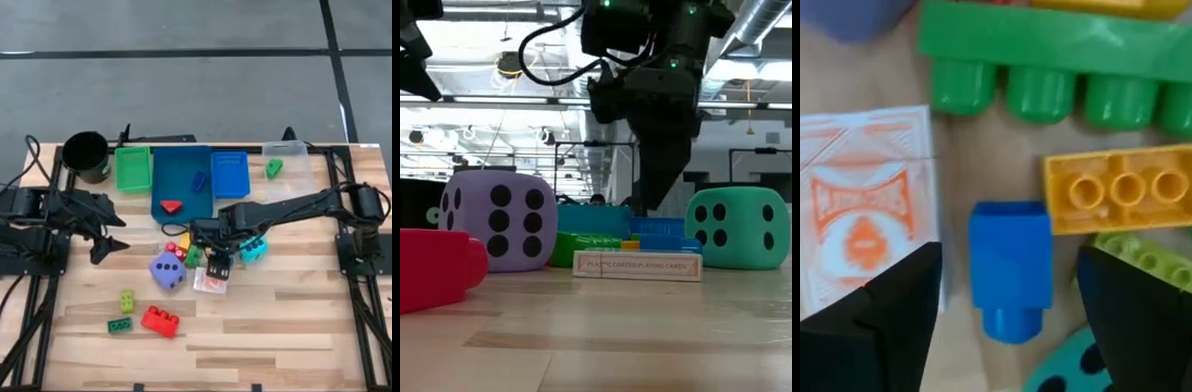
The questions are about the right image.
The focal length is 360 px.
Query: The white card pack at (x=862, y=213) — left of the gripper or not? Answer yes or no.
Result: yes
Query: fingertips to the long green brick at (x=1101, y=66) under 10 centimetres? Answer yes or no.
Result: yes
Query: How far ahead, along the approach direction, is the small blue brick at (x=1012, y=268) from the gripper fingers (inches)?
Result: That'd be 1 inch.
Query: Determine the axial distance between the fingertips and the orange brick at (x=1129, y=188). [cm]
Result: The orange brick at (x=1129, y=188) is 4 centimetres ahead.
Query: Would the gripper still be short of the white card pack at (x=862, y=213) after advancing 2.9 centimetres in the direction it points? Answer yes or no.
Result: yes
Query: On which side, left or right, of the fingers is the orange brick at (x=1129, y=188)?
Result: The answer is right.
